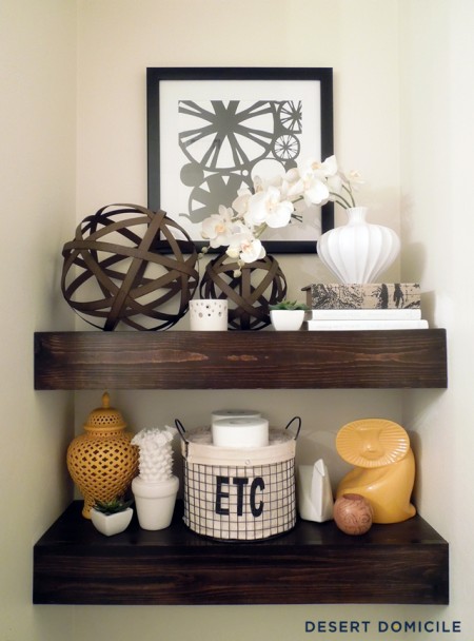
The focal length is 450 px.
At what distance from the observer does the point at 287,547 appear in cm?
86

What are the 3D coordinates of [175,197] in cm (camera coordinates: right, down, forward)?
(-15, -30, 111)

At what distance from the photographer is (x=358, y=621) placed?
1067 millimetres

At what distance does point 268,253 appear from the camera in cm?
109

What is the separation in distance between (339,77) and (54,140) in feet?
2.32

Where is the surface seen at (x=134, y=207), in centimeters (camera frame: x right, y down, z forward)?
(-21, -24, 93)

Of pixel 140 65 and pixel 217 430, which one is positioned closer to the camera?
pixel 217 430

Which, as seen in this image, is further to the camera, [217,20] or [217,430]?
[217,20]

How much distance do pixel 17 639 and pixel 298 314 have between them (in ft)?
2.57

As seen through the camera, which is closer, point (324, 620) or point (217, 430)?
point (217, 430)

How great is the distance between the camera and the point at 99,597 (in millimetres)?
853

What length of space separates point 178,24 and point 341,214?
625mm

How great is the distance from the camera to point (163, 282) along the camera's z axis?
90cm

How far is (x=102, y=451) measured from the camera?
3.09ft

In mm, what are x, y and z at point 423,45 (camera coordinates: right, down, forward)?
(401, -588, 960)

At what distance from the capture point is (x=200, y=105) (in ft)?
3.63

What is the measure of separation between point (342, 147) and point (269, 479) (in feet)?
2.65

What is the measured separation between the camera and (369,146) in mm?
1115

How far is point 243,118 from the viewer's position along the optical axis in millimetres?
1109

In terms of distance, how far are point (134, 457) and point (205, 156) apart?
2.39 feet

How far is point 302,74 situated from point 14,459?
1.06 meters
